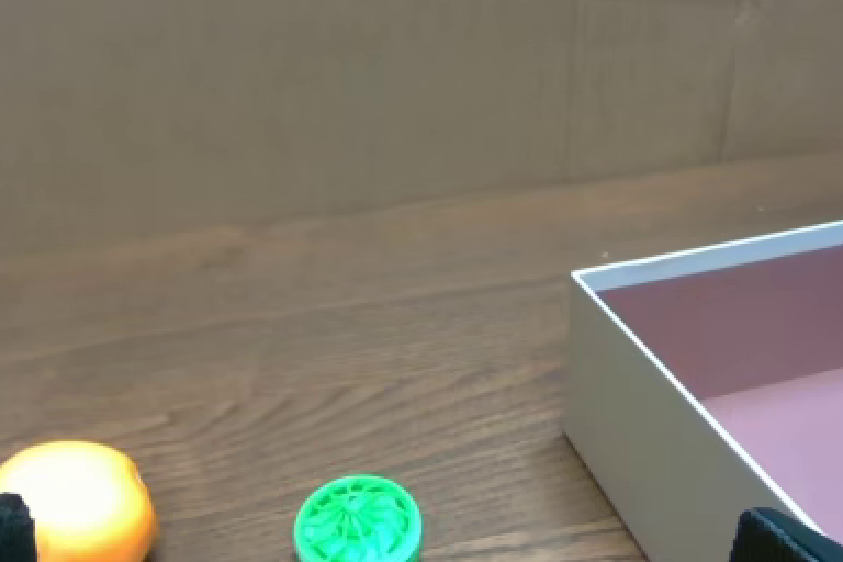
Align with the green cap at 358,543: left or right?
Left.
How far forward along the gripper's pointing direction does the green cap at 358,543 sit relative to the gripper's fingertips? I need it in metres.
About 0.131 m.
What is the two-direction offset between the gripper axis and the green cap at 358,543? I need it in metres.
0.011 m to the left, 0.140 m down.
